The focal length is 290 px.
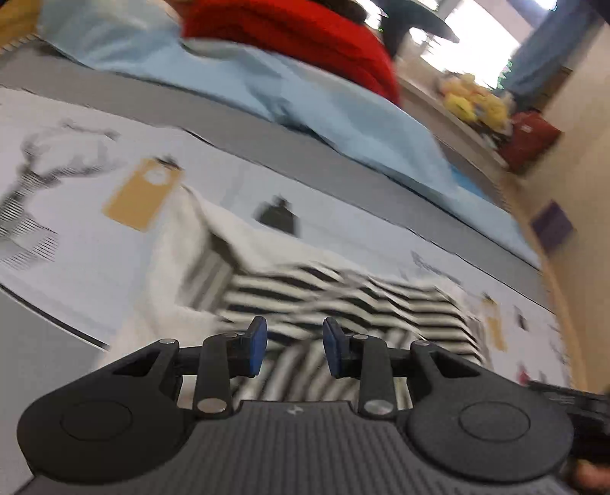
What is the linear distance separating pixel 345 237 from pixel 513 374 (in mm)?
426

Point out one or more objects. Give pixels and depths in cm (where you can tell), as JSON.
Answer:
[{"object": "white printed sheet", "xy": [95, 243], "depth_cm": 23.1}, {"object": "red garment", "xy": [305, 34], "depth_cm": 45.8}, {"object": "red bag", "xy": [530, 137]}, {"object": "light blue cloth", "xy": [266, 91], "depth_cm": 50.2}]

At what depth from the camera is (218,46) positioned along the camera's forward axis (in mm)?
483

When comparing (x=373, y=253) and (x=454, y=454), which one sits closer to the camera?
(x=454, y=454)

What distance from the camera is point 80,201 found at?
0.804 feet

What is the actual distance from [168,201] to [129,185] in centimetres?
5.7

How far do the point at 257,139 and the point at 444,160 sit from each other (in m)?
0.480

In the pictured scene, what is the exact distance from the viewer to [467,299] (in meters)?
0.447

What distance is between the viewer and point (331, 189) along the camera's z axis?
455 mm

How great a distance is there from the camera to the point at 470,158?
1115mm

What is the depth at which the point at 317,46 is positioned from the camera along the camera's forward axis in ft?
1.570

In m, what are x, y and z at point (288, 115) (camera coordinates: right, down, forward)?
(-0.019, -0.275, 0.512)

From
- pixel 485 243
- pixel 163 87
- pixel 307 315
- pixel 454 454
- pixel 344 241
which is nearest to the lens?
pixel 454 454

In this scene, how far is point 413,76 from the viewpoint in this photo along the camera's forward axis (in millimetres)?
1098

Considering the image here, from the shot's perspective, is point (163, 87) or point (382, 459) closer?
point (382, 459)

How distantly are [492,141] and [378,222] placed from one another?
1155mm

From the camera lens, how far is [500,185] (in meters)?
1.138

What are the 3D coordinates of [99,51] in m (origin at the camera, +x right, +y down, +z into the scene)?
(-0.450, -0.461, 0.394)
